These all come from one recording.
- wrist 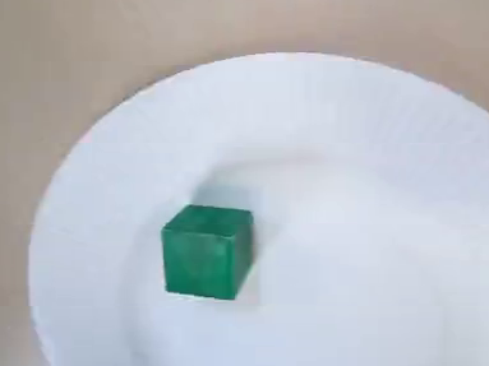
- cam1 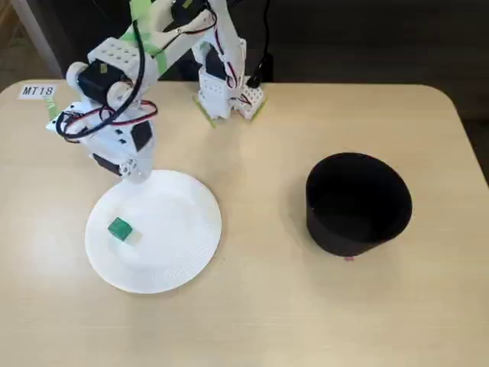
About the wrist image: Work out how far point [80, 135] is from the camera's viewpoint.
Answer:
0.145 m
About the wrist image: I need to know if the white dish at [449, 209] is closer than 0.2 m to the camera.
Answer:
yes
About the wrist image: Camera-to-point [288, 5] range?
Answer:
0.124 m
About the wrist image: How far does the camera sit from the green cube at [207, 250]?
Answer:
0.122 m
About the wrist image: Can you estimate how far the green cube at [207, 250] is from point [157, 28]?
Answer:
0.065 m
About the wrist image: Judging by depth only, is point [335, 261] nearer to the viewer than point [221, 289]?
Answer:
no
